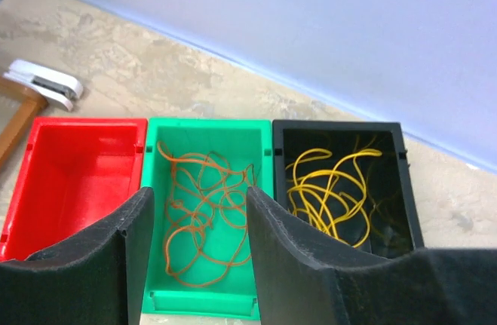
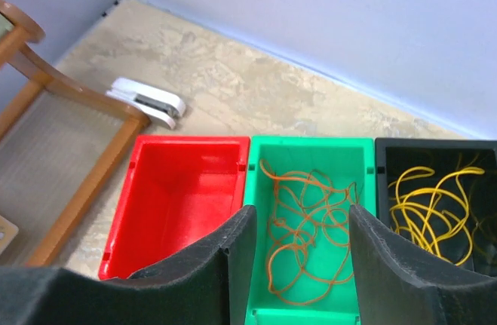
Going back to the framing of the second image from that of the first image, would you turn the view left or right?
left
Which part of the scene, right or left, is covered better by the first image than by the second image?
right
